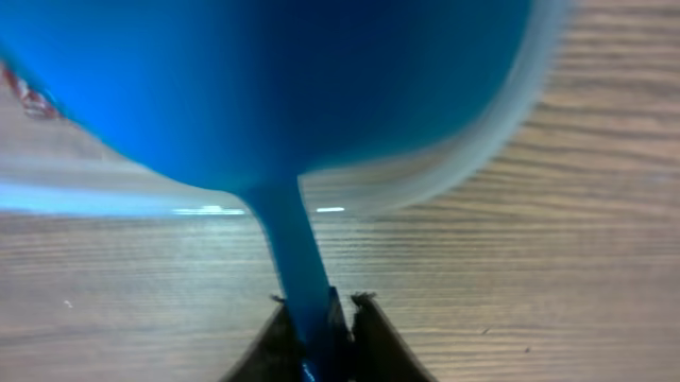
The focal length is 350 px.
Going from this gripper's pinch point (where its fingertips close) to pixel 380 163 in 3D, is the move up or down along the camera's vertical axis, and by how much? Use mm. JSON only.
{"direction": "up", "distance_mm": 47}

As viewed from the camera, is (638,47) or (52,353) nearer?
(638,47)

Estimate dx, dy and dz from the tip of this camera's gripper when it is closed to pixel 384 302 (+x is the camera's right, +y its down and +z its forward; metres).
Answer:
(0.030, 0.037, 0.122)

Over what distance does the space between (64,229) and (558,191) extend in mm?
257

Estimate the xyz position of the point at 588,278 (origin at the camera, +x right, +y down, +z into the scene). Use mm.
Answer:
(156, 56, 213)

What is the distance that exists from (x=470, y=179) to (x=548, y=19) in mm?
74

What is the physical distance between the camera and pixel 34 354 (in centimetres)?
23.0

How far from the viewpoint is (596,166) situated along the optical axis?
0.170 m

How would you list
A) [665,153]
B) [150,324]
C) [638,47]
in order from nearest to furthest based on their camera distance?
1. [638,47]
2. [665,153]
3. [150,324]

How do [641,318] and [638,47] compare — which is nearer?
[638,47]

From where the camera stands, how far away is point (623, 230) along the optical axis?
0.633 feet

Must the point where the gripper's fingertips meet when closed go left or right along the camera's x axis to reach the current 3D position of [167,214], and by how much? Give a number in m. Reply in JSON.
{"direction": "left", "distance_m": 0.086}

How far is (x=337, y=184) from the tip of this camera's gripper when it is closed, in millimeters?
83

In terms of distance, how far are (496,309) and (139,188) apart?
0.223 metres

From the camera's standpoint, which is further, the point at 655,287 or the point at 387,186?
the point at 655,287

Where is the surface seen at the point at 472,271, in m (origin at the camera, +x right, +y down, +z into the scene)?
(0.081, 0.049, 0.205)

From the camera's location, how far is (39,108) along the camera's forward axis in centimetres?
14.3

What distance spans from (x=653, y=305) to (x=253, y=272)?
26.3cm

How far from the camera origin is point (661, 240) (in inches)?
7.80

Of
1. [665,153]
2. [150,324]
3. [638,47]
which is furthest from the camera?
[150,324]

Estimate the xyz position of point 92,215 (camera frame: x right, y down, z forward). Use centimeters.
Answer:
(-12.4, 1.3, 17.3)

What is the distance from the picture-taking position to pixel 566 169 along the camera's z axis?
170 millimetres

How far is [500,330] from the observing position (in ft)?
0.775

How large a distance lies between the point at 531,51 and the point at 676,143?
0.094 meters

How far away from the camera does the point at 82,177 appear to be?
16.2 cm

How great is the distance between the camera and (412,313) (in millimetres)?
223

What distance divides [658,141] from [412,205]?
12.0 cm
